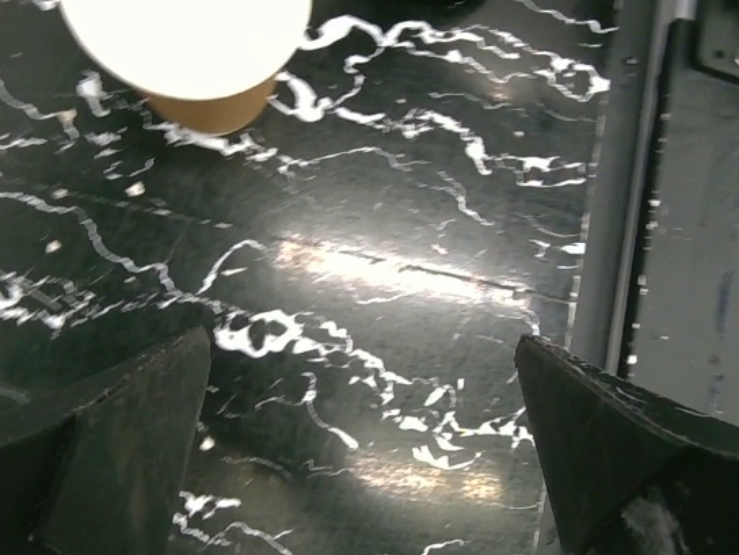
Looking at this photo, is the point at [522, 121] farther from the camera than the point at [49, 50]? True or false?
True

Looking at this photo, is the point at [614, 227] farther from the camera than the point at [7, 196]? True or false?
True

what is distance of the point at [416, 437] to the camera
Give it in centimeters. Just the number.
30

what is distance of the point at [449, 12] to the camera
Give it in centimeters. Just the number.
31

